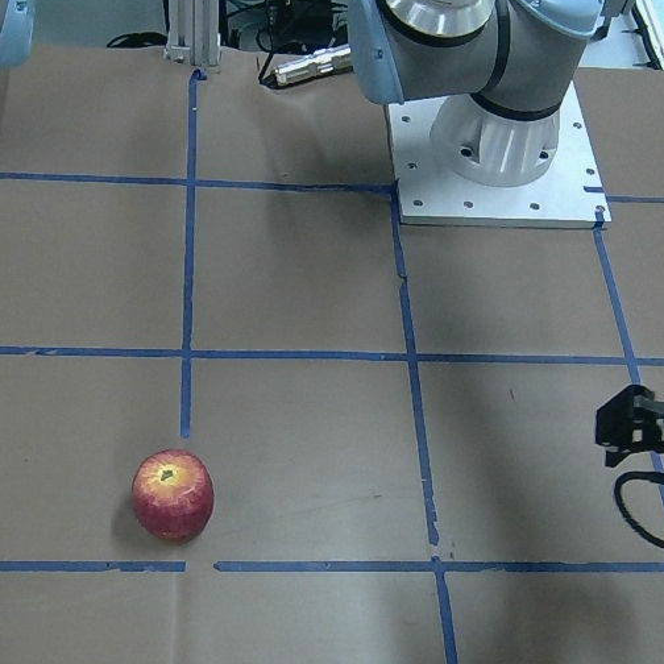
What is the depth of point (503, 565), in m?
0.866
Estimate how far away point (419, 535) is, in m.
0.879
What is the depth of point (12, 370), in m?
0.947
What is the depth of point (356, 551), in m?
0.864
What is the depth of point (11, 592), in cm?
83.1
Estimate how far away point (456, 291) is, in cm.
103.2
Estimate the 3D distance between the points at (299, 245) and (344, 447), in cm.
26.4
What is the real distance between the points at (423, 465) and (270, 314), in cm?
23.7
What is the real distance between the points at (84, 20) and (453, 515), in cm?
186.9
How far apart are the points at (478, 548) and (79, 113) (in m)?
0.717
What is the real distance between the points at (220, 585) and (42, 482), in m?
0.203
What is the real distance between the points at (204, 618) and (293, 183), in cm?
54.2
